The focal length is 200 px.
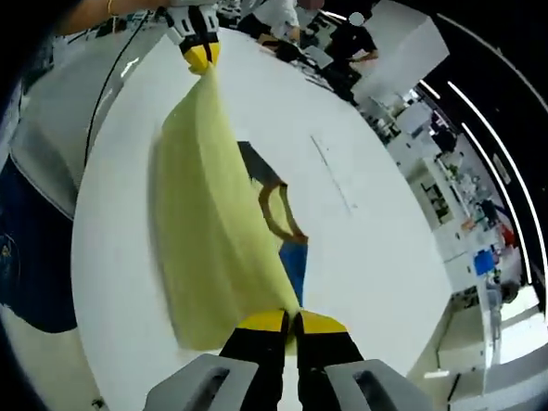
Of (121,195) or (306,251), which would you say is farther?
(306,251)

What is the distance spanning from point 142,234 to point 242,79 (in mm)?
631

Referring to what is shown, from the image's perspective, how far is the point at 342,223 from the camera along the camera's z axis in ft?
1.403

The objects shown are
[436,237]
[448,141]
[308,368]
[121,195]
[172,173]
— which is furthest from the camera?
[448,141]

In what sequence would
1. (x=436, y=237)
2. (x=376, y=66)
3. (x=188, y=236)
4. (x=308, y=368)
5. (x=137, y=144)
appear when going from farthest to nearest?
(x=376, y=66), (x=436, y=237), (x=137, y=144), (x=188, y=236), (x=308, y=368)

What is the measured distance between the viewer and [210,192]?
0.155 metres

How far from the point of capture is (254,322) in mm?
85

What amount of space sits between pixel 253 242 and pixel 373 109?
305.6 cm

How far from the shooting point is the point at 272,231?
325 mm

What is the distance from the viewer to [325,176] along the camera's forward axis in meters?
0.492

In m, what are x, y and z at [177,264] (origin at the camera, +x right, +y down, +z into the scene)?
(-0.104, 0.061, 0.185)

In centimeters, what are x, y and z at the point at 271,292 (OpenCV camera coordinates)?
(-0.2, 5.7, 12.1)

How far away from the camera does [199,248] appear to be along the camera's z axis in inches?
6.48

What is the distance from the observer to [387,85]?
2154mm

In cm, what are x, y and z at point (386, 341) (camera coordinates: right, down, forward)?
(24.4, 29.9, 30.5)

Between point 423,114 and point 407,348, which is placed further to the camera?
point 423,114

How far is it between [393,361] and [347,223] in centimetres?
36.6

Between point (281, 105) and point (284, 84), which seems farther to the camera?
point (284, 84)

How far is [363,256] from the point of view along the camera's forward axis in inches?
15.89

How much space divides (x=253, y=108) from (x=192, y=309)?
523mm

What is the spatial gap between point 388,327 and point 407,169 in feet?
7.455

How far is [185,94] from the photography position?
1.399 ft

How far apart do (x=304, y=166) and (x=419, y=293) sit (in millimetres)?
528
